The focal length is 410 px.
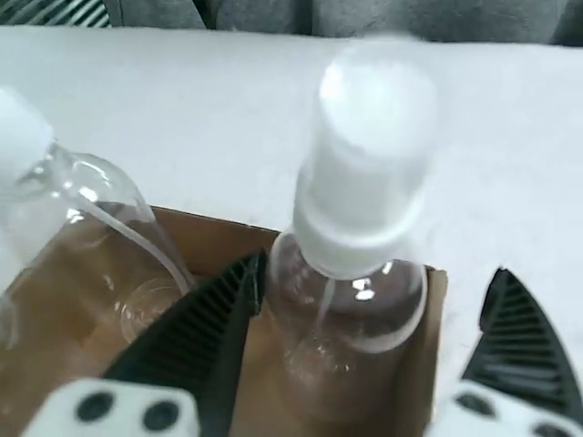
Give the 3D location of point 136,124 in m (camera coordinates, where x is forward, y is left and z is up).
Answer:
(0.294, 0.117, 0.068)

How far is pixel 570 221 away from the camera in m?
0.220

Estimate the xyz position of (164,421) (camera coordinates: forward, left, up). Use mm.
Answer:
(71, 23, -35)

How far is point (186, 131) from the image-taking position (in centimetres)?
28.6

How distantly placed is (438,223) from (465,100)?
4.50 inches

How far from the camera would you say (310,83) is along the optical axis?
31.4cm

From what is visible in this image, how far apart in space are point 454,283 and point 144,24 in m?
0.355

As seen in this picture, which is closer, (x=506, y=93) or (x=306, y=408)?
(x=306, y=408)

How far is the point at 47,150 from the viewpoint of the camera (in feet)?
0.368

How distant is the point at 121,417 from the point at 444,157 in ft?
0.762

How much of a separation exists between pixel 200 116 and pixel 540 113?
0.233 metres

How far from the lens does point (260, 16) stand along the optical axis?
350mm

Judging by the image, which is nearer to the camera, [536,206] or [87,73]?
[536,206]

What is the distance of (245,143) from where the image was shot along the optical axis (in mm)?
275

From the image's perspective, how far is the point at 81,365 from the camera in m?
0.177

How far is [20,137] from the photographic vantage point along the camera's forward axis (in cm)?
10.3

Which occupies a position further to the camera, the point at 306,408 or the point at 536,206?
the point at 536,206
